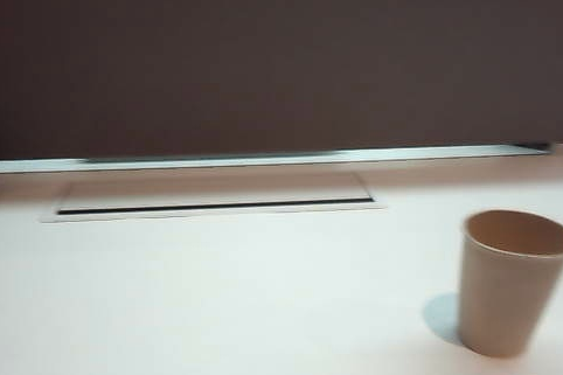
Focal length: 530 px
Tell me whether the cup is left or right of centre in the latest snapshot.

Right.

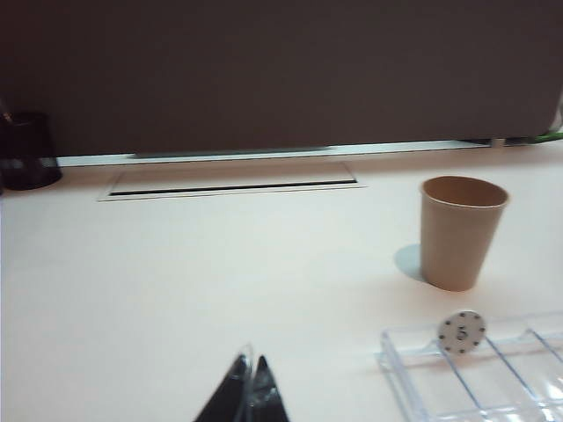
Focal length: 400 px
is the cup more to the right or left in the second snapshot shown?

Right.

